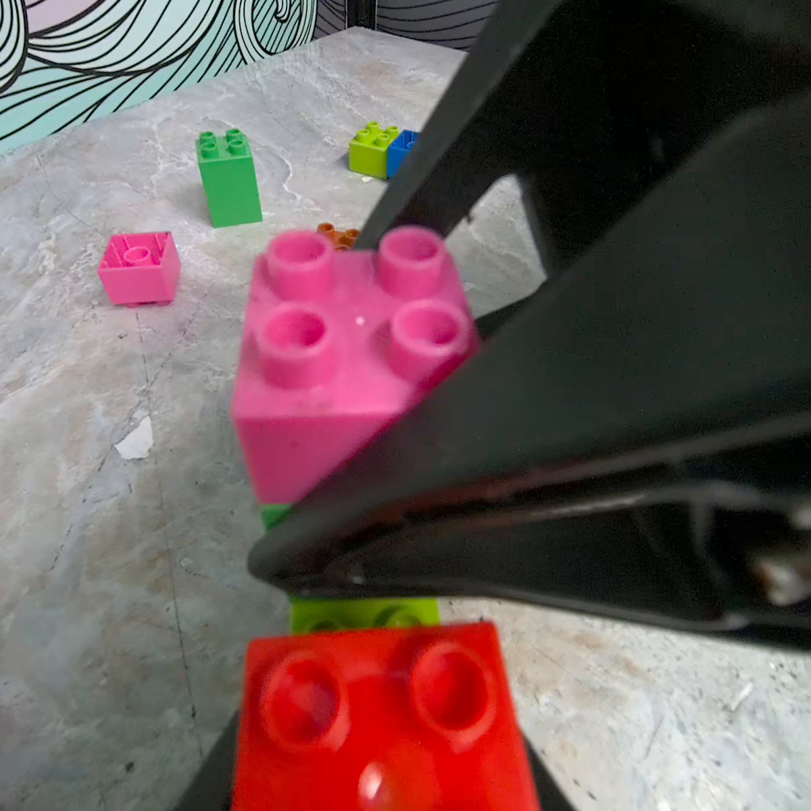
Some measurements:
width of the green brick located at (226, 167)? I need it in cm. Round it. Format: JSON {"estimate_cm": 3}
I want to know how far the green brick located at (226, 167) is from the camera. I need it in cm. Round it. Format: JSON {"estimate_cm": 28}
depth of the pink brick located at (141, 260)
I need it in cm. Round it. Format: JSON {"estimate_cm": 24}
